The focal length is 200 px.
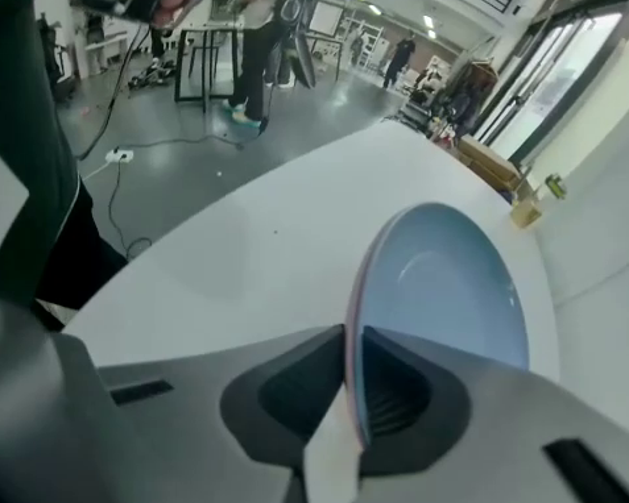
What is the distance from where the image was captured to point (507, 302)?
6.02 inches

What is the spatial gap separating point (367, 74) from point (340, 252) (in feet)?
16.438

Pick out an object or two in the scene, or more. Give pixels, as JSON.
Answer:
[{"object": "blue plate", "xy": [452, 286]}]

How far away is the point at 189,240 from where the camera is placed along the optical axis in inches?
7.66

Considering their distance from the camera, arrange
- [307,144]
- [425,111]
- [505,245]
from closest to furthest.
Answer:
[505,245] < [307,144] < [425,111]

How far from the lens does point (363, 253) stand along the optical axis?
229 mm

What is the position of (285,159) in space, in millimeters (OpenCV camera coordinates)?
(-252, -722, 1494)

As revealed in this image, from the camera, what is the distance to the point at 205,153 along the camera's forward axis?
53.20 inches

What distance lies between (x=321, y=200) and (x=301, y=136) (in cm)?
176.4

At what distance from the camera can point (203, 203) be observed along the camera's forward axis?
1166 mm

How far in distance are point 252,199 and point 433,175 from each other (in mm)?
384

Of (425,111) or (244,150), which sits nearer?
(244,150)

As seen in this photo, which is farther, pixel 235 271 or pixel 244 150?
pixel 244 150

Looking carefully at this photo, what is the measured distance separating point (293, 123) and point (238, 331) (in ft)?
6.932

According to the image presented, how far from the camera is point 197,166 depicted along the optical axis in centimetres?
128.1

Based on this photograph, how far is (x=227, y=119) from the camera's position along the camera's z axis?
1.603 meters

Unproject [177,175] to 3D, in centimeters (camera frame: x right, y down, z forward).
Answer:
(-95.9, -48.0, 120.9)

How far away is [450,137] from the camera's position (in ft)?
7.114
